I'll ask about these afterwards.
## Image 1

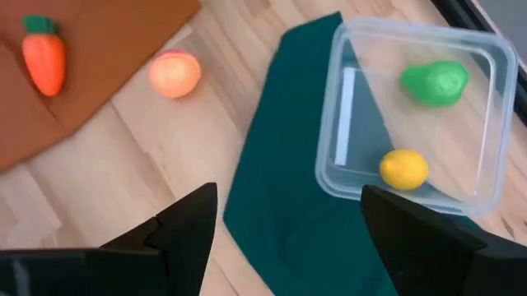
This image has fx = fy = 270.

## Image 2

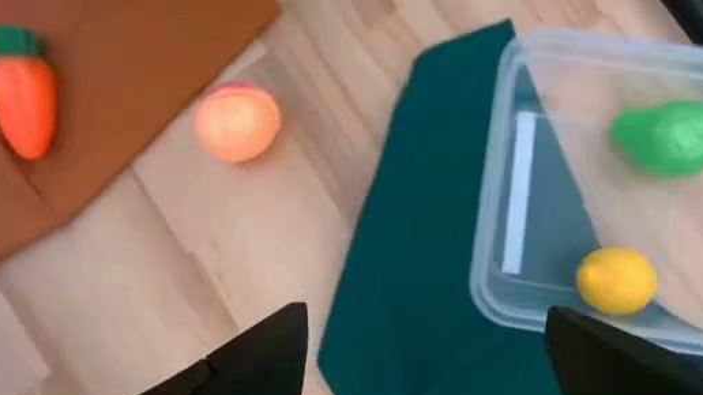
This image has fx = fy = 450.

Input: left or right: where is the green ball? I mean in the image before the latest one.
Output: right
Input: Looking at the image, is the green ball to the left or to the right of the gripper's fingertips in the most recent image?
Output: right
